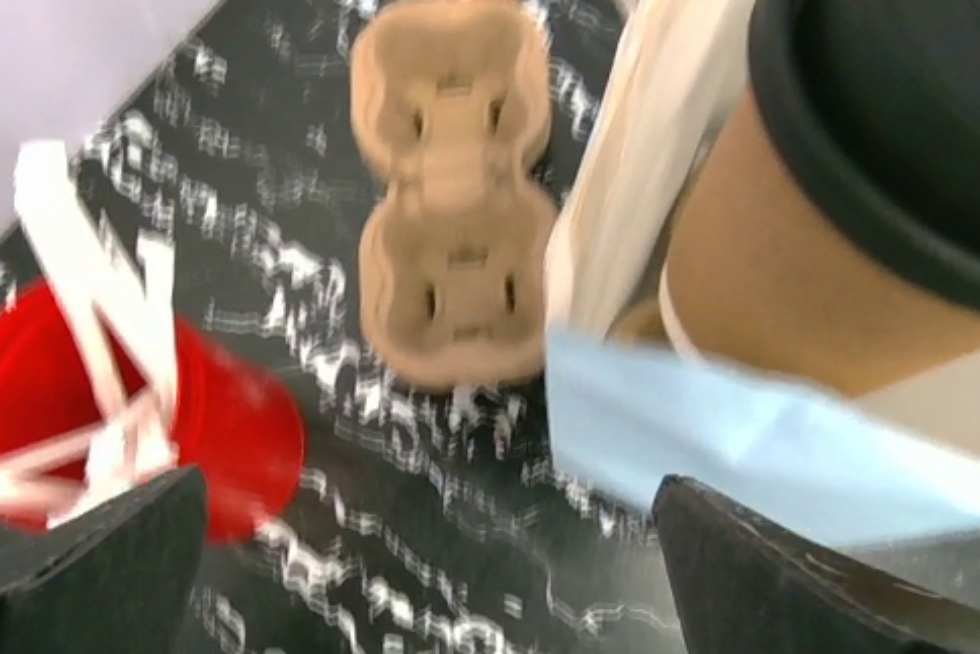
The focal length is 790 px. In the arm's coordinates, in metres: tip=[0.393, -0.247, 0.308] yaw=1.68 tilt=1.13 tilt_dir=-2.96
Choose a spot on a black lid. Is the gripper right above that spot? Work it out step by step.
Black lid: pixel (918, 29)
Where the gripper would land: (518, 562)
Error right in the picture: about 0.081 m
Error up in the picture: about 0.066 m
Picture right, in the arm's axes = (cos(yaw), sin(yaw)) = (cos(1.68), sin(1.68)) = (-0.109, 0.994)
Picture up, in the arm's axes = (-sin(yaw), cos(yaw)) = (-0.994, -0.109)
Move = error right * picture right + error up * picture up = 0.081 * (-0.109, 0.994) + 0.066 * (-0.994, -0.109) = (-0.074, 0.073) m
Target = tip + move = (0.393, -0.247) + (-0.074, 0.073) = (0.319, -0.174) m
Length of the move = sqrt((-0.074)^2 + 0.073^2) = 0.104 m
Lined up (within 0.02 m)? 0.104 >= 0.02, so no
